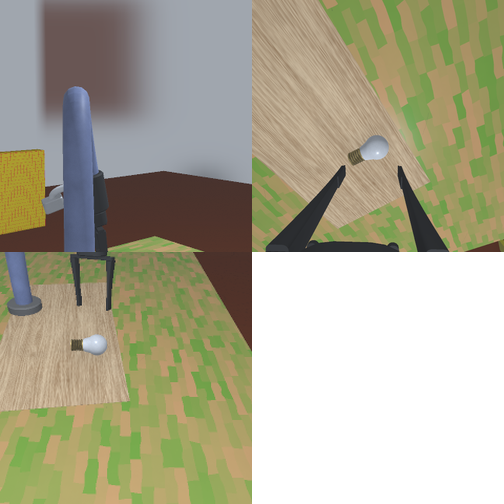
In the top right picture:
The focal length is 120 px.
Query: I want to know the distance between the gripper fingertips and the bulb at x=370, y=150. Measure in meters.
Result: 0.061 m
